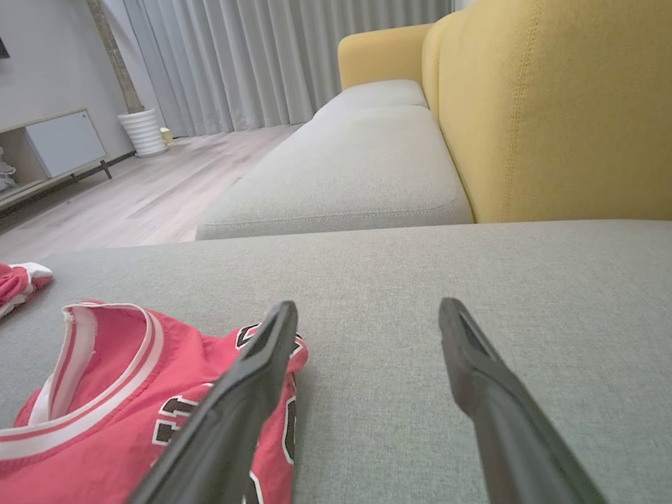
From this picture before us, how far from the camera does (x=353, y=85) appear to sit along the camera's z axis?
2810 mm

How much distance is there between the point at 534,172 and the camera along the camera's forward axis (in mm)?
521

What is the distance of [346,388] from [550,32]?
0.506 meters

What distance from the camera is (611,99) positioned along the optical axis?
45.1 cm

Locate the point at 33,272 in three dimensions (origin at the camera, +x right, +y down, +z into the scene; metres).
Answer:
(-0.387, 0.027, 0.468)

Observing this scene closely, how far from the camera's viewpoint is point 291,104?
380.3 centimetres

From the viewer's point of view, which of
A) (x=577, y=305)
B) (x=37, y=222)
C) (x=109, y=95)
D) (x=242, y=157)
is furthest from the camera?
(x=109, y=95)

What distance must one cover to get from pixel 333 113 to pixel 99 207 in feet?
5.128

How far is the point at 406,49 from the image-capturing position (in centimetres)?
256.6

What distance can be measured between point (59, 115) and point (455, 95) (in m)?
2.624

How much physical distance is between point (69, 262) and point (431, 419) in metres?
0.597

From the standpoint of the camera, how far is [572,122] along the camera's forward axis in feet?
1.554

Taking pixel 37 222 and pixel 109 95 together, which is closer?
pixel 37 222

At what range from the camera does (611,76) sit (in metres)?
0.440

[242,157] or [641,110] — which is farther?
[242,157]

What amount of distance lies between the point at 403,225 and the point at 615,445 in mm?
494

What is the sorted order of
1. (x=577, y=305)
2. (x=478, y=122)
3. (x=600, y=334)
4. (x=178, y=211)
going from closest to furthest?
(x=600, y=334) < (x=577, y=305) < (x=478, y=122) < (x=178, y=211)

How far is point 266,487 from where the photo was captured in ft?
0.597

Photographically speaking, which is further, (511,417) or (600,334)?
(600,334)

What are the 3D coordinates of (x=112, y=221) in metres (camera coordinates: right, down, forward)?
(-1.162, -0.155, 1.931)

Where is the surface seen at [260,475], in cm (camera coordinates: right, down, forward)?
(-4.1, 12.0, 18.2)

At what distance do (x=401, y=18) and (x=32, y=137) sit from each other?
3.011 metres

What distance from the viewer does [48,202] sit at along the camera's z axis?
2.519 meters
